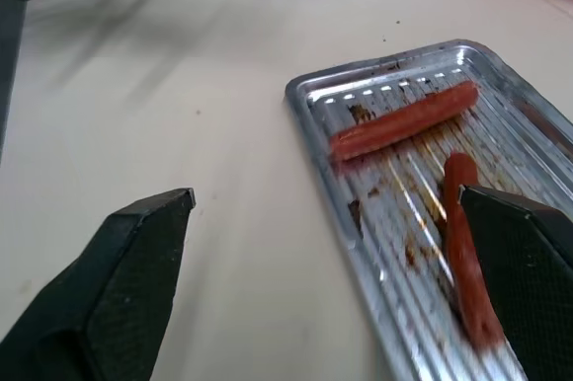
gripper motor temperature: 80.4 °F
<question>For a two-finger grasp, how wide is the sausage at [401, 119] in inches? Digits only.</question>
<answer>0.6</answer>
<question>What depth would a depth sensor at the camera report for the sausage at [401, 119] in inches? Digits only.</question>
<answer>8.4</answer>
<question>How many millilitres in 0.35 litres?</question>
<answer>350 mL</answer>
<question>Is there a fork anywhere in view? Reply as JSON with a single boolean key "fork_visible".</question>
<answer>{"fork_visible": false}</answer>
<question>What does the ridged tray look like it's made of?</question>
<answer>shiny metal, maybe aluminium foil</answer>
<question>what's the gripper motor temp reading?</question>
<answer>80.4 °F</answer>
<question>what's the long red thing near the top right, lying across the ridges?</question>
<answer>a sausage</answer>
